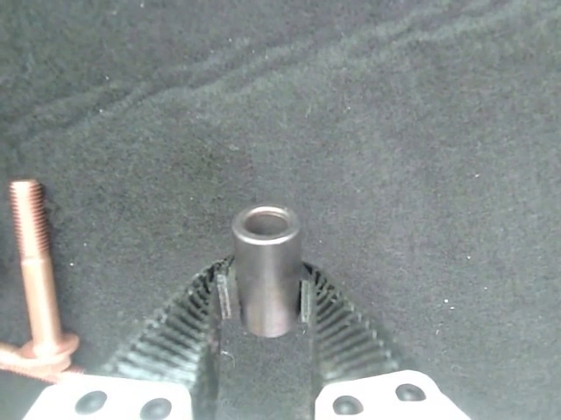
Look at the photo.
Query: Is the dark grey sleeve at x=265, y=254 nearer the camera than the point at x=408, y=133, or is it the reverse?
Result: The dark grey sleeve at x=265, y=254
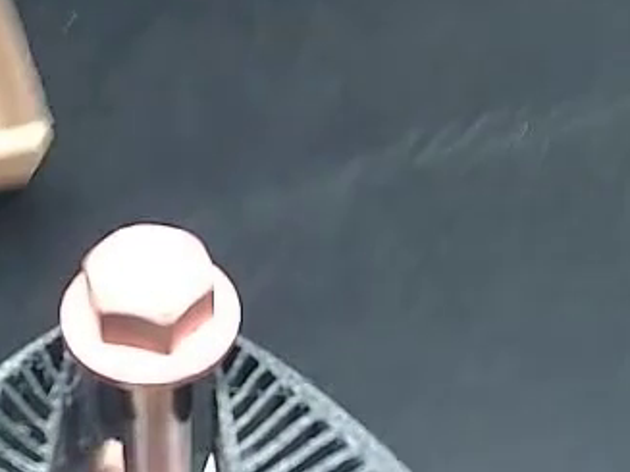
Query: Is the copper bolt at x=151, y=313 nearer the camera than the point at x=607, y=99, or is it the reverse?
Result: The copper bolt at x=151, y=313
